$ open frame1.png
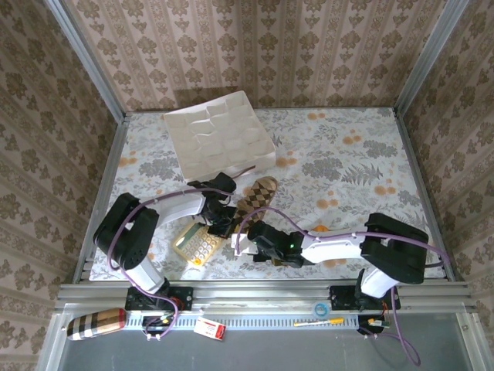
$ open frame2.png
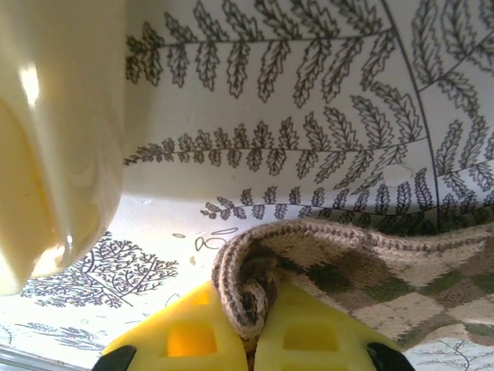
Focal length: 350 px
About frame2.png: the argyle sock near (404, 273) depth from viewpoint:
9 cm
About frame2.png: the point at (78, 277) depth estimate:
11 cm
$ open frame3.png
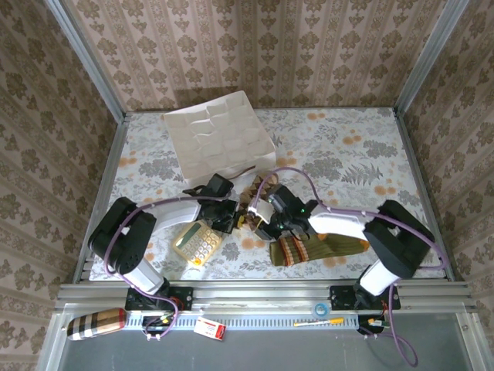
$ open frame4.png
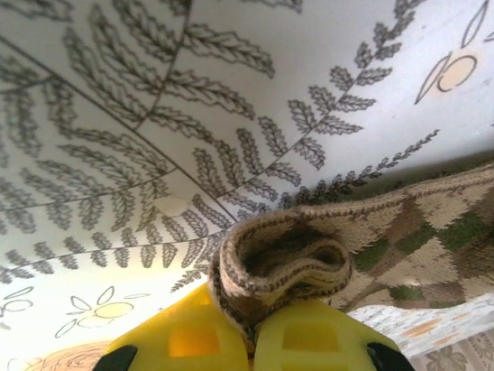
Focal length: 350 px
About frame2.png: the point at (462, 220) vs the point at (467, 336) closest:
The point at (462, 220)
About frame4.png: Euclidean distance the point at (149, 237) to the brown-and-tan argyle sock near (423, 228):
7 cm
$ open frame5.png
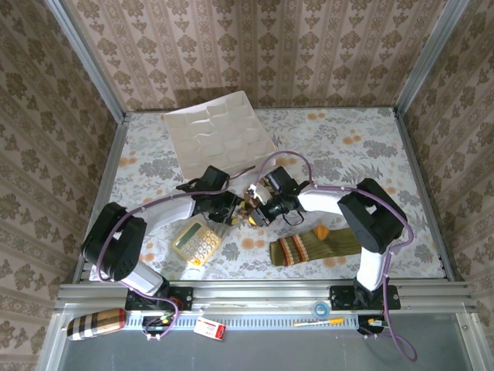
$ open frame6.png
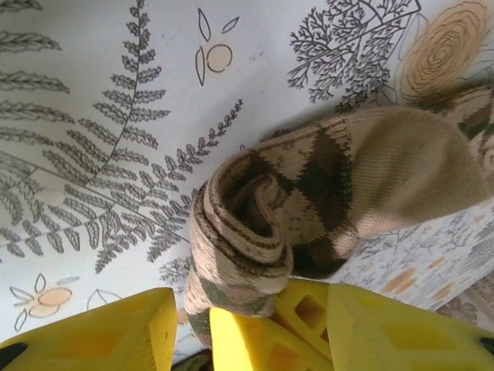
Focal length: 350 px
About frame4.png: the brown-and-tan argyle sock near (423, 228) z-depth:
9 cm
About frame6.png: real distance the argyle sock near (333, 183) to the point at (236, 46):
6 cm
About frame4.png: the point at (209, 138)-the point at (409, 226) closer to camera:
The point at (209, 138)
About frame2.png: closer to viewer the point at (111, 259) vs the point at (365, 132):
The point at (365, 132)
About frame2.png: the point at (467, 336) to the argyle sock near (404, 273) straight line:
5 cm
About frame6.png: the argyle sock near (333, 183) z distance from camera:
13 cm
